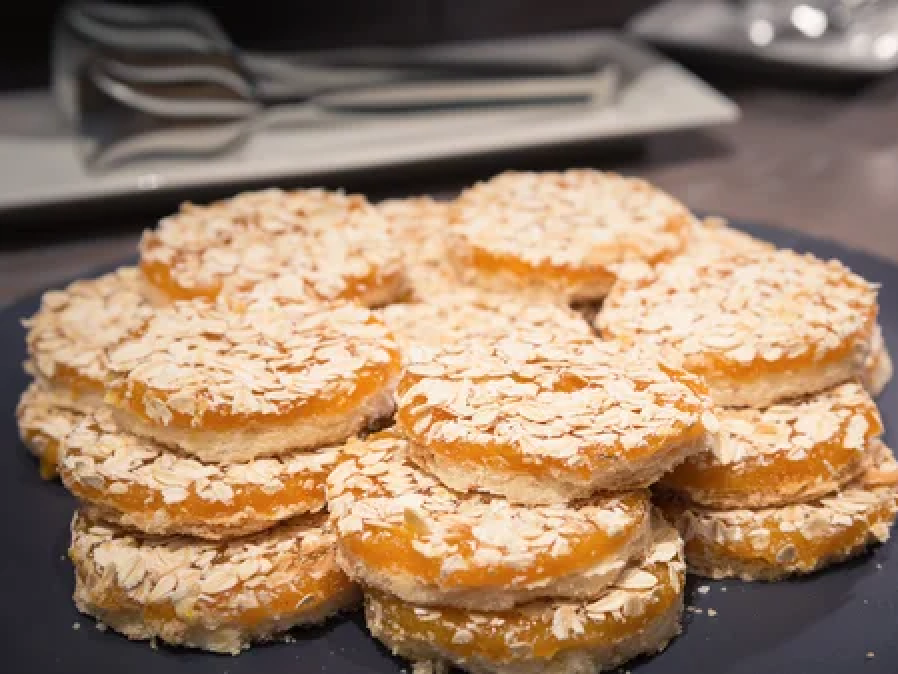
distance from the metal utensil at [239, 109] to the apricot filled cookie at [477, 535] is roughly 12 inches
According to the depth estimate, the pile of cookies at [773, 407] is 17 inches from the camera.
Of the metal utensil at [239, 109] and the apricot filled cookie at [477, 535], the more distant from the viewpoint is the metal utensil.
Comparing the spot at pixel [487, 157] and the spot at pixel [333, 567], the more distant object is the spot at pixel [487, 157].
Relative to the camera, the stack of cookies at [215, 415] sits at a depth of 16 inches.
